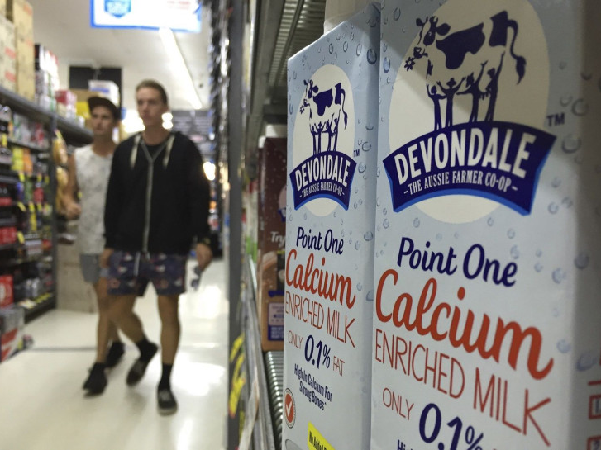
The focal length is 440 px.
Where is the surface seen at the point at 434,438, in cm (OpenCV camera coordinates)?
(8, 13, 28)

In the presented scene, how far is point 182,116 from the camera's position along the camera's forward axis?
10508mm

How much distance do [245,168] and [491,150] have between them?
5.13 ft

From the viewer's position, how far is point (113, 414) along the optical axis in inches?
88.9

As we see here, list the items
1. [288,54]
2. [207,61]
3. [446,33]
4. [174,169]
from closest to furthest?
1. [446,33]
2. [288,54]
3. [174,169]
4. [207,61]

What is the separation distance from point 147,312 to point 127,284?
2.17 meters

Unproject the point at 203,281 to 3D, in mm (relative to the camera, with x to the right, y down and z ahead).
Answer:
(-1331, 785, 6106)

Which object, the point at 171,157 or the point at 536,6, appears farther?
the point at 171,157

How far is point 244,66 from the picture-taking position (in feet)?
5.63

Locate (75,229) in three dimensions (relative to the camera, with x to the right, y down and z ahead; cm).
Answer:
(-230, 5, 454)

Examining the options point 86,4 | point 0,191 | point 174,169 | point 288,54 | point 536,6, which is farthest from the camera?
point 86,4

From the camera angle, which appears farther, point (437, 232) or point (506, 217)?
point (437, 232)

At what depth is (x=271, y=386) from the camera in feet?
2.64

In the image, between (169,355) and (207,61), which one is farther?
(207,61)

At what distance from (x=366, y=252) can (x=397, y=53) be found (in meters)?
0.15

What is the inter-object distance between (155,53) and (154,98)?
6.23 m

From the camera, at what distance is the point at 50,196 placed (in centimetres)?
443

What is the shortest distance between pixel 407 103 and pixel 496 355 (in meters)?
0.17

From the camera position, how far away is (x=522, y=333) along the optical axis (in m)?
0.22

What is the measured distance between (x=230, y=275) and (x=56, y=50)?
25.3ft

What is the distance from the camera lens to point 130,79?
9552 millimetres

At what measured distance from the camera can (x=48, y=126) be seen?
14.8 feet

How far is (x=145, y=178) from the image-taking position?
2.22 m
